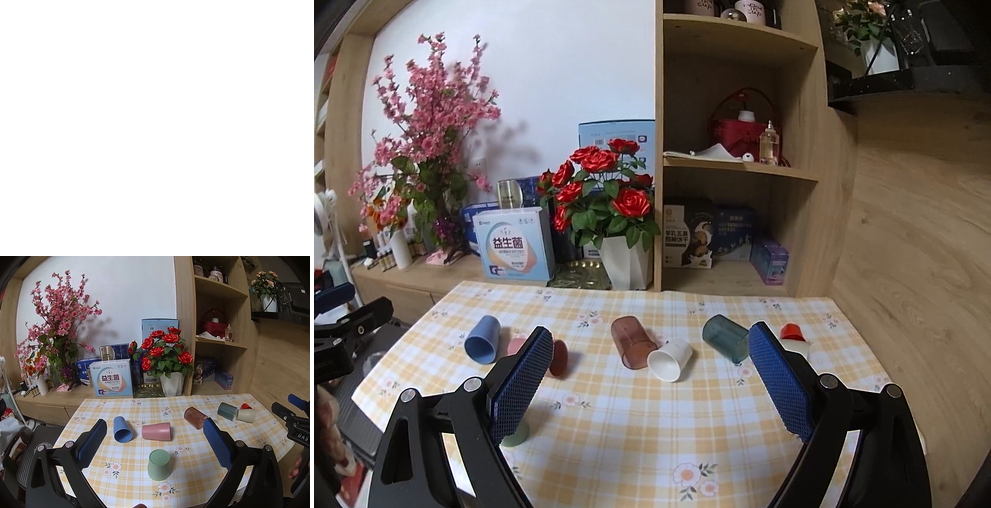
Measure the spot at pixel x=166, y=479 to the cream cup at x=245, y=415, straight line. -> 47.5 cm
From the green cup at x=158, y=465, how far is the spot at pixel x=106, y=419? -> 39.0 cm
Judging by depth only, is the spot at pixel x=94, y=408 nearer to the viewer than the pink cup at x=156, y=431? -> no
Distance to the green cup at x=158, y=465 exceeds distance to the spot at pixel x=214, y=426 by how much? -> 14.9 cm
